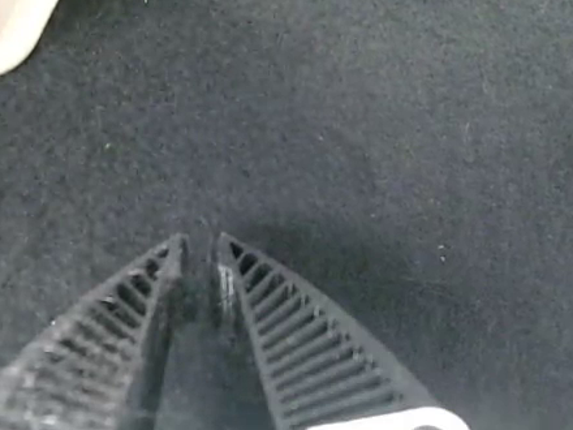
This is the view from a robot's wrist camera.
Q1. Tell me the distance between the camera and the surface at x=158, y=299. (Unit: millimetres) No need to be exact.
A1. 104 mm.

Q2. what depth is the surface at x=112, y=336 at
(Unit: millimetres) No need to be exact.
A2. 94 mm.

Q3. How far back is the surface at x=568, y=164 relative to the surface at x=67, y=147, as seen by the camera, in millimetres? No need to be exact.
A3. 21 mm.

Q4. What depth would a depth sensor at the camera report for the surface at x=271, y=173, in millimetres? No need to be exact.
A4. 144 mm.

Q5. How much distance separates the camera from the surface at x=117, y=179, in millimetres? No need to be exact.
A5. 137 mm.

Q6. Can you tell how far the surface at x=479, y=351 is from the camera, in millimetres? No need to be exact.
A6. 144 mm.

